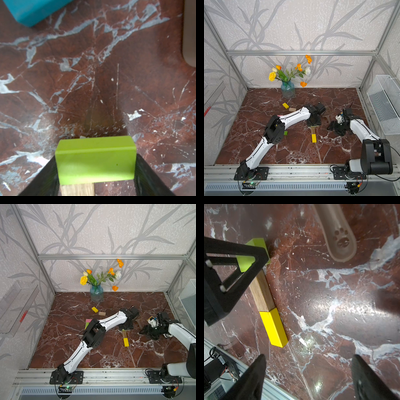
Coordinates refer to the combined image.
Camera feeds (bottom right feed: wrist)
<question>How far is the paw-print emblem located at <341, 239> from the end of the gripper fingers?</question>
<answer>9.0 centimetres.</answer>
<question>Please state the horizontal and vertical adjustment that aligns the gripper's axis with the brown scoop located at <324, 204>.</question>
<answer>1.1 centimetres to the right and 9.6 centimetres up.</answer>
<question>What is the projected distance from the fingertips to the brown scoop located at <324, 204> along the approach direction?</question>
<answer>5.1 centimetres.</answer>
